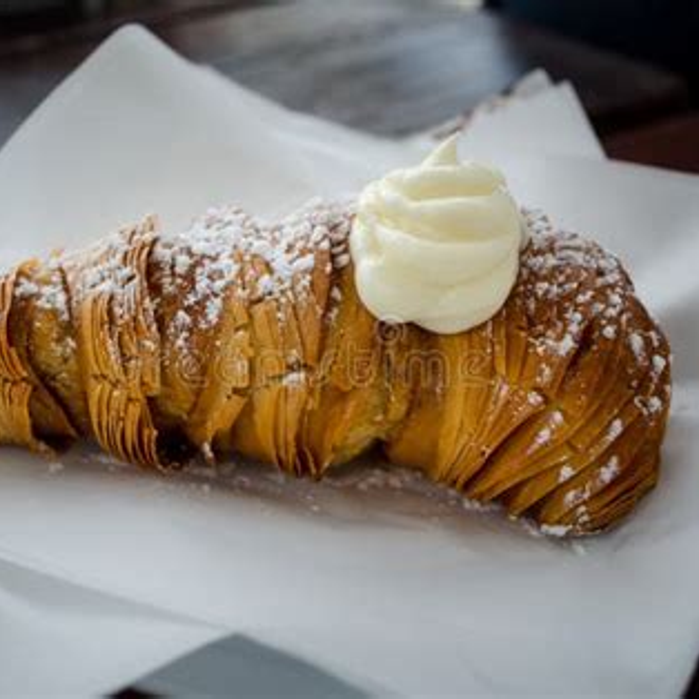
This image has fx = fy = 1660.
If I drew a straight line from the sfogliatella pastry at (330,348) to the point at (444,568), how long would it be?
[1] 13 inches
[2] 2 inches
[3] 7 inches
[4] 4 inches
[2] 2 inches

If I drew a straight line from the whipped cream swirl at (437,243) to the point at (119,92), how long would it be? Roughly is fine.
5 inches.

If I drew a straight line from the point at (12,248) to the point at (426,221), how long would it be?
[1] 3 inches
[2] 5 inches
[2] 5 inches

